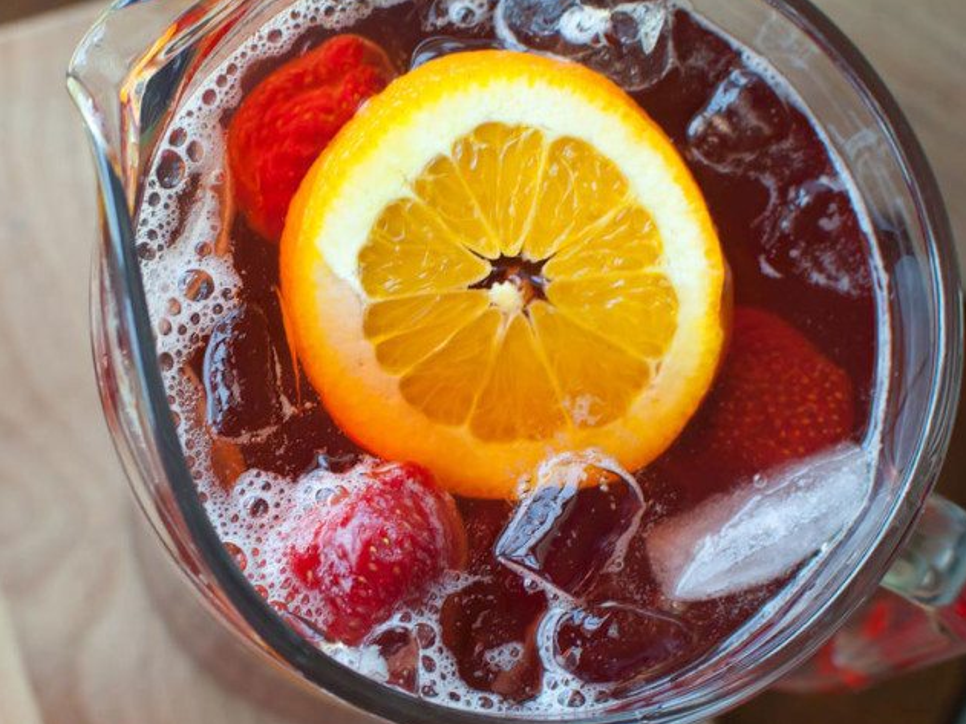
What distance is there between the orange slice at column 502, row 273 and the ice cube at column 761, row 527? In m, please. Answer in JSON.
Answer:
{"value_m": 0.061}
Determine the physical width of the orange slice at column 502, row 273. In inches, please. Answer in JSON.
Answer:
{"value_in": 2.9}
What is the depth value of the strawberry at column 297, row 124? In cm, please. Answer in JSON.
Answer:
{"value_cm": 40.1}
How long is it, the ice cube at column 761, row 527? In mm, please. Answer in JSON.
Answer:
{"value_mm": 41}
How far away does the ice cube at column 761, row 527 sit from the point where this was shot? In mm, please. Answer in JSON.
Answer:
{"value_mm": 403}
